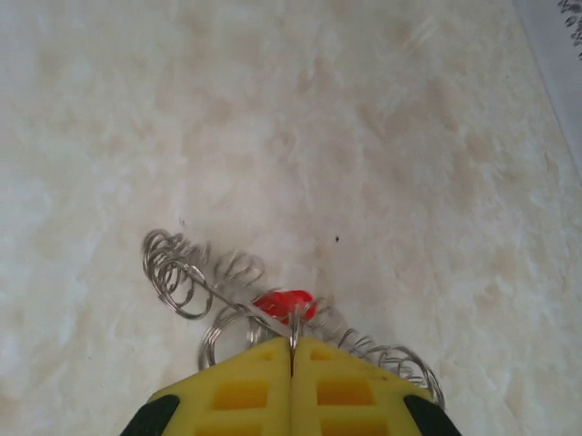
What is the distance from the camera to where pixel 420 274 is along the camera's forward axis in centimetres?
31.1

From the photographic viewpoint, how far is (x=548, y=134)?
49.2 cm

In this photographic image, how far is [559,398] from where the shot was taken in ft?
1.146

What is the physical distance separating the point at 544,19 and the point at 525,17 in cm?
2.7

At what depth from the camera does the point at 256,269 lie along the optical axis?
0.802 ft

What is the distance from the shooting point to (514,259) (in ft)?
1.239

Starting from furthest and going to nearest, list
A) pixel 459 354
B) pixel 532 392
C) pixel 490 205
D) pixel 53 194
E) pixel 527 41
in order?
pixel 527 41
pixel 490 205
pixel 532 392
pixel 459 354
pixel 53 194

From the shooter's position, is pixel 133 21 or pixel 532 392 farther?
pixel 532 392

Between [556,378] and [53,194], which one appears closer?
[53,194]

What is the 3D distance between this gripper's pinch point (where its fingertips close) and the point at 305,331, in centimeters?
16.1

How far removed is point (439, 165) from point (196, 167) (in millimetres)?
248

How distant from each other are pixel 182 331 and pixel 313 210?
0.129 metres

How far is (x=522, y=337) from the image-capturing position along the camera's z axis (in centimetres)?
34.9

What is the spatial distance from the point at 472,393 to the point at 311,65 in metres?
0.318

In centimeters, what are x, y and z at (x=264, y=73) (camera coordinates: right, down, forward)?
(-2.2, -12.3, 29.5)

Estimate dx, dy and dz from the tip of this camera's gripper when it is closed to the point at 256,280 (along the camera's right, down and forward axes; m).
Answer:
(-0.024, 0.004, 0.149)

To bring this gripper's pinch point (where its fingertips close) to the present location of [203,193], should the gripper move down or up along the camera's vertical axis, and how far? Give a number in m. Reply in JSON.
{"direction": "up", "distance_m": 0.055}

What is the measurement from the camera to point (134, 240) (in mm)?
214

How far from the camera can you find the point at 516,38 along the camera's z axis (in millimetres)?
532

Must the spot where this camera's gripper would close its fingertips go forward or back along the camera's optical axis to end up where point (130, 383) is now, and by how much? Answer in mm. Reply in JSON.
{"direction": "forward", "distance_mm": 99}

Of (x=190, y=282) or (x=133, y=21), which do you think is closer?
(x=190, y=282)

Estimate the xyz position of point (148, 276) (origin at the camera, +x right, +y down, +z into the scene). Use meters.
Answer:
(-0.084, 0.032, 0.211)

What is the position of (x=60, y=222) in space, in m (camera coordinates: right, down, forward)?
(-0.129, 0.001, 0.199)

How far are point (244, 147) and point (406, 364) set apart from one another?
20.9cm

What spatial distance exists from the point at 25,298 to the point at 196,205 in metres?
0.106

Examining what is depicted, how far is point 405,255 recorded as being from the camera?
309mm

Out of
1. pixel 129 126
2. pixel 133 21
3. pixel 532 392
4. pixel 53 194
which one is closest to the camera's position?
pixel 53 194
